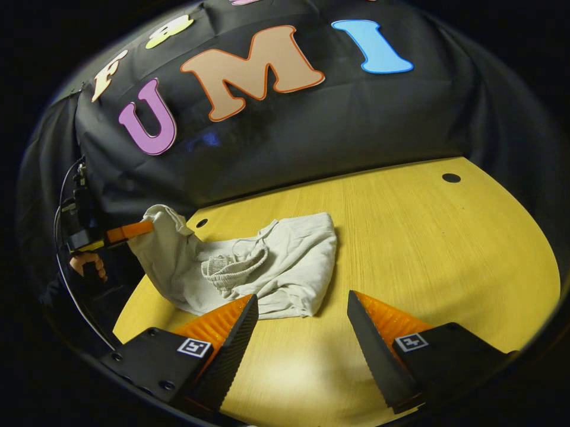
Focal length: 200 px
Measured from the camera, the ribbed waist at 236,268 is 31.4 cm away.
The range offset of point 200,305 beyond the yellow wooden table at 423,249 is 6.7 cm.
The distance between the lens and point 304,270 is 27.6 cm.
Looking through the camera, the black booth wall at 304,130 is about 48.8 cm away.
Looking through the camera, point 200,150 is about 54.6 cm away.
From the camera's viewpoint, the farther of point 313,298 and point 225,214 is point 225,214.
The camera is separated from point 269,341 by 23.1 cm.
